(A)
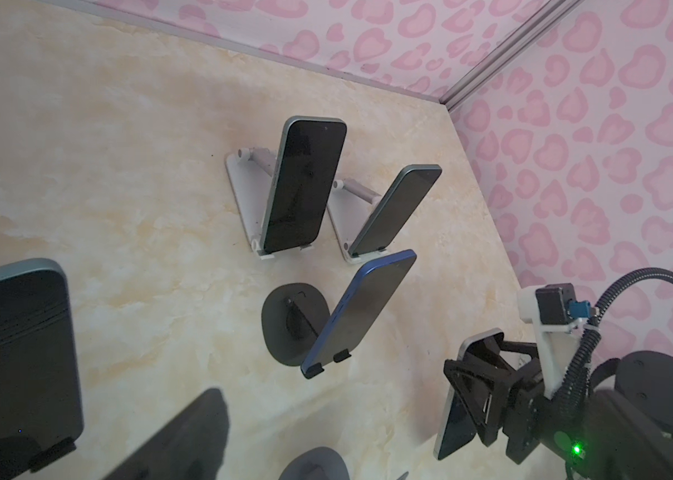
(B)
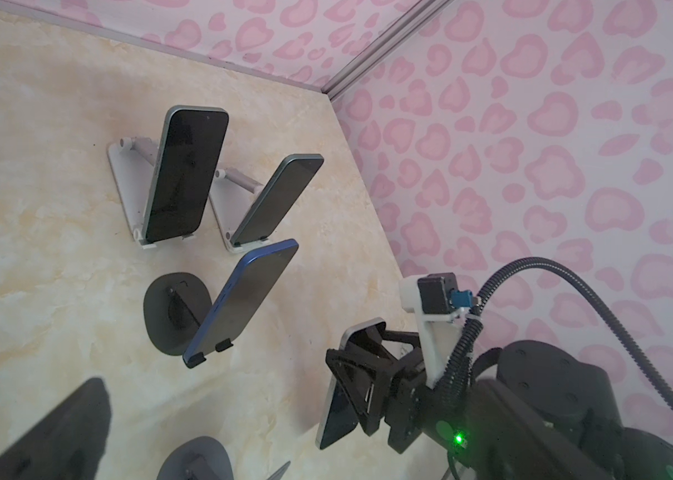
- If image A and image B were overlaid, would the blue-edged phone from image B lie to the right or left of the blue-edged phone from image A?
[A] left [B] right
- [A]
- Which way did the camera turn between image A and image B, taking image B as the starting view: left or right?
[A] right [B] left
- [B]
